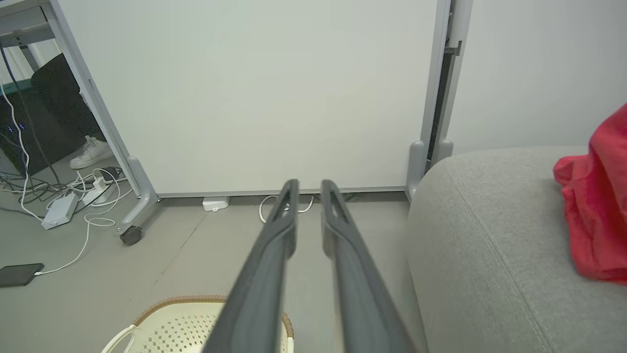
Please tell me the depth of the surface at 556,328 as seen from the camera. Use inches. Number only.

7.0

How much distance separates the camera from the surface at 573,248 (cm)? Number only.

20.5

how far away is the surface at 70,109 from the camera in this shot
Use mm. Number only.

1373

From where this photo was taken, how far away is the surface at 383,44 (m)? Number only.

0.579

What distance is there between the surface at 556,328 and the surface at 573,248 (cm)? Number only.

7.6

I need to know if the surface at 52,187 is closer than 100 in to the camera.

Yes.

